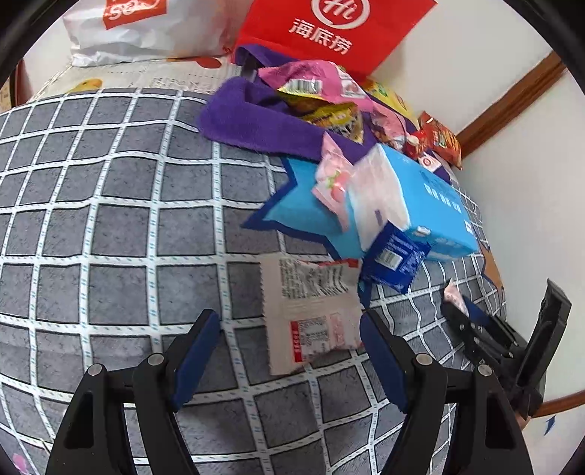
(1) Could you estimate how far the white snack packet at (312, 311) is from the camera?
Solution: 5.3 in
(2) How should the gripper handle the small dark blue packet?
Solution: It should close gently on the packet to avoid crushing or tearing it.
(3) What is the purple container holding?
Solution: The purple container is holding a number of colourful wrapped packets.
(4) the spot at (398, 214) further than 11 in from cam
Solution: no
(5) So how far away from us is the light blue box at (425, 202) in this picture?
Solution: 6.6 in
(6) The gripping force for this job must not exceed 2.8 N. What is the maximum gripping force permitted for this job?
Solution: 2.8 N
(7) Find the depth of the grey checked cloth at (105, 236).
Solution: 4.1 in
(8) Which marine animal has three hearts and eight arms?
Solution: The octopus
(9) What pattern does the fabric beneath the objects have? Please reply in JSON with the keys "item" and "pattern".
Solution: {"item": "fabric", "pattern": "checked"}
